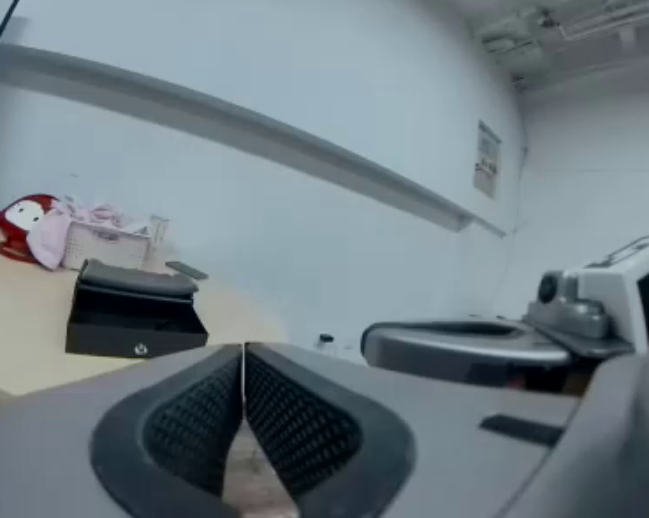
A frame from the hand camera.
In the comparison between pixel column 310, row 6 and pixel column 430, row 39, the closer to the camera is pixel column 310, row 6.
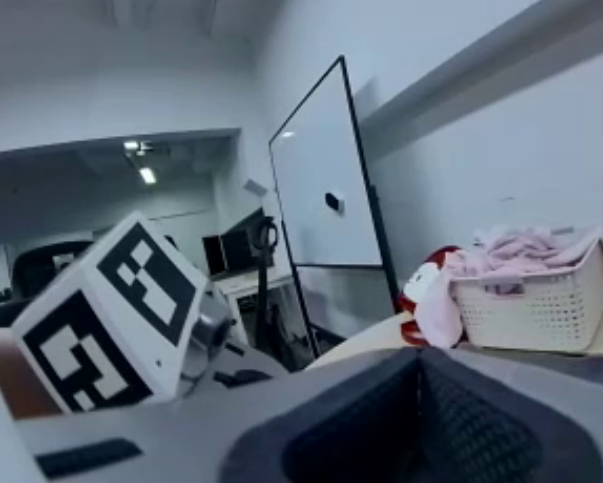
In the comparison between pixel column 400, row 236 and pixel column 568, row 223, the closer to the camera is pixel column 568, row 223.
